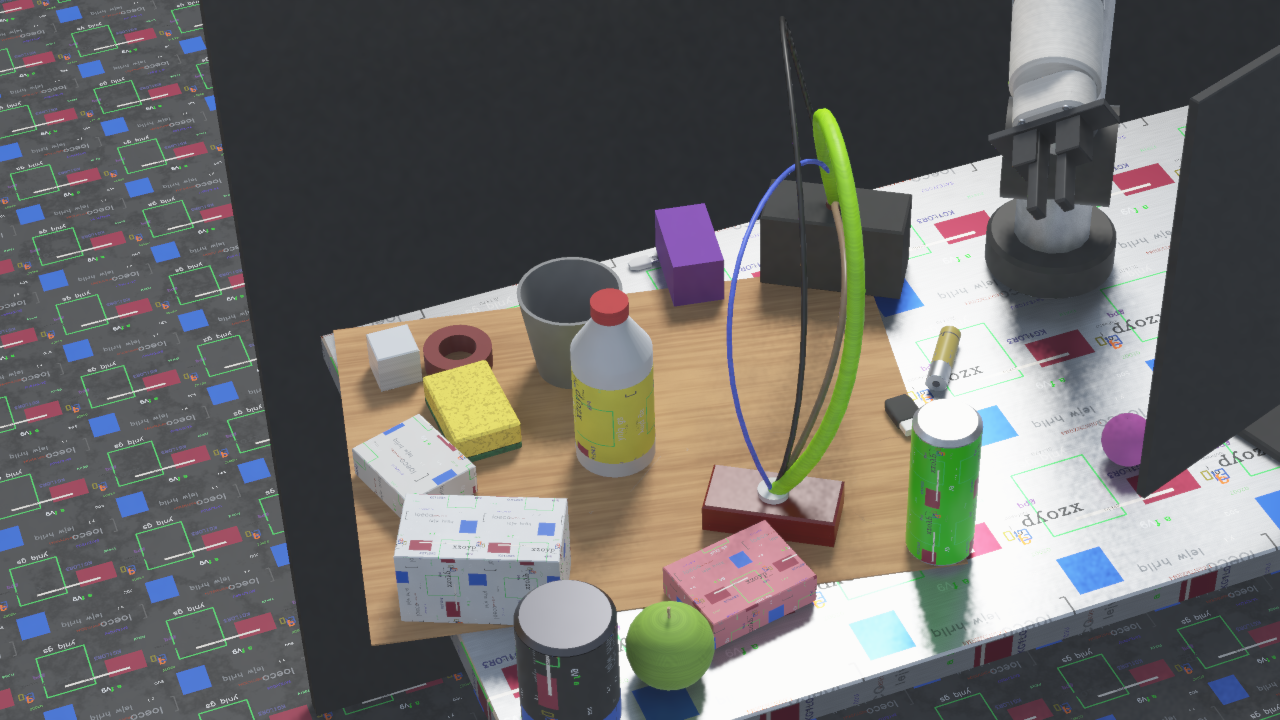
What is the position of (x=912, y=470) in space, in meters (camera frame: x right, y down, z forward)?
(0.206, 0.084, 2.041)

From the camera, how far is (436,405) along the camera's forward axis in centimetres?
220.2

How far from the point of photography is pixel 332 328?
2681 mm

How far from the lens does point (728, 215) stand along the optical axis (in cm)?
278.2

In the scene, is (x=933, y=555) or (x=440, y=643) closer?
(x=933, y=555)

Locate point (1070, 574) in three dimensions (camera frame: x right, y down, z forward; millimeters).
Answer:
(332, 165, 2081)

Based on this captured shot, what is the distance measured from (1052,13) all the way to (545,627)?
56.0 cm

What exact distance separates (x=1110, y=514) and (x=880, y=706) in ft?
3.063

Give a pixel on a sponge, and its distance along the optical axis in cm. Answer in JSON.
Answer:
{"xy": [472, 411], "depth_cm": 219.2}

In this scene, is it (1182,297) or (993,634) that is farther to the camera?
(993,634)

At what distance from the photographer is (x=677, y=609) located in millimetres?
1983

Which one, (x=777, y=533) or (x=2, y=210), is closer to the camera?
(x=777, y=533)

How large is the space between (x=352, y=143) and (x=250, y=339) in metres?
1.009

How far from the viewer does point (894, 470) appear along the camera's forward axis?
7.117 feet

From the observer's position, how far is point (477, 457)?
2.186 metres

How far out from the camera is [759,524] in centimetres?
208.8

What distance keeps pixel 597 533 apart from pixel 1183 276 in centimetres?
51.8

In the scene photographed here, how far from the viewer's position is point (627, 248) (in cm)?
275.9
